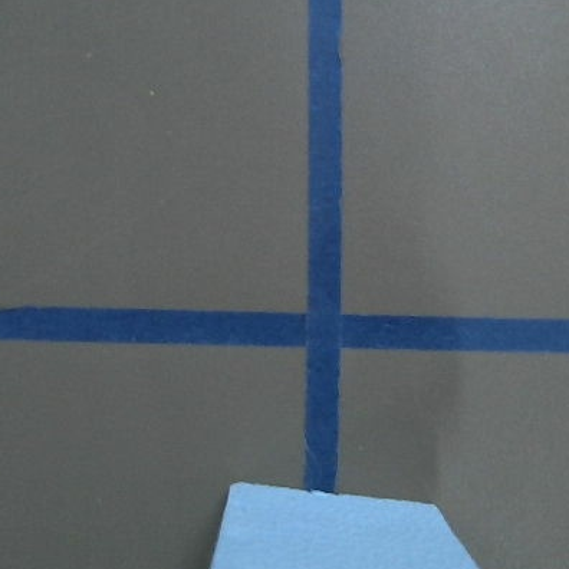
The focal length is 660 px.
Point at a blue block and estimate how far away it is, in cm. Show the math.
Pixel: (296, 552)
Edges: (216, 548), (463, 548)
Size in the image = 463 - 216 = 247 px
Physical size ≈ 5.9 cm
Depth = focal length × physical size / size in the image = 660 × 5.9 / 247 = 15.8 cm
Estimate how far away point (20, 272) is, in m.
0.193
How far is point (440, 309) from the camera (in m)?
0.195
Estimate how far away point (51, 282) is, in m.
0.193
